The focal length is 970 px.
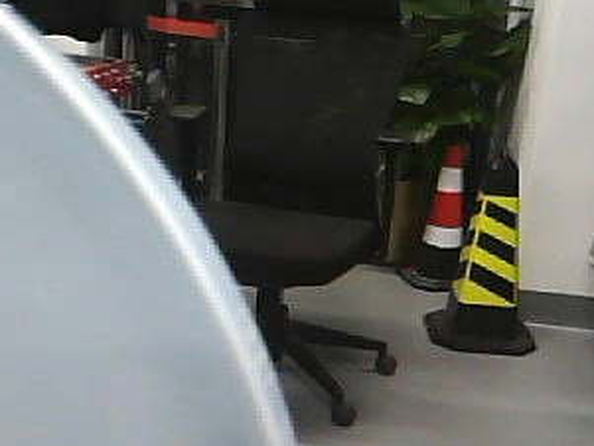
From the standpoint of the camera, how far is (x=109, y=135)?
11.1 centimetres

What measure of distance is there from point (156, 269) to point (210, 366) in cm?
1.3

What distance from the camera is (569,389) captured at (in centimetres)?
278.0

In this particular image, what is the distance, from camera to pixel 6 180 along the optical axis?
0.401 feet

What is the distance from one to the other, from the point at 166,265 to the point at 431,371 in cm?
277.6

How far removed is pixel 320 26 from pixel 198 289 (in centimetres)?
253.4

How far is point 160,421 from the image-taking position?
0.120 m

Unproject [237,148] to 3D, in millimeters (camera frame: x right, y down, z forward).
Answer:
(-161, -204, 2690)

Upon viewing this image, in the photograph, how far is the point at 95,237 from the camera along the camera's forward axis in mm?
118

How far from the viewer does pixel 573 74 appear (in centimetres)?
310.5

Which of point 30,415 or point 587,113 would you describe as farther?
point 587,113

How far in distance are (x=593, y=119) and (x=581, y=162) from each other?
0.141 m

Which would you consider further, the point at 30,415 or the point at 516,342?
the point at 516,342

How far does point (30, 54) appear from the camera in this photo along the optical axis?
0.111m

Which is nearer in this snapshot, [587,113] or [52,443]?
[52,443]

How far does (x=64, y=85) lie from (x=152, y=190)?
0.015 m

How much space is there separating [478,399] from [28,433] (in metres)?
2.603

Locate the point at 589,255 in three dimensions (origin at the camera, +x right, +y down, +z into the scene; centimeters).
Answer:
(95.7, 10.7, 318.5)

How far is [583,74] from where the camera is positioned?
309.4 cm

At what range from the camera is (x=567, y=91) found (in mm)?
3111

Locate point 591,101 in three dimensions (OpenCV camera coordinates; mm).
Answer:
(929, -383, 3105)
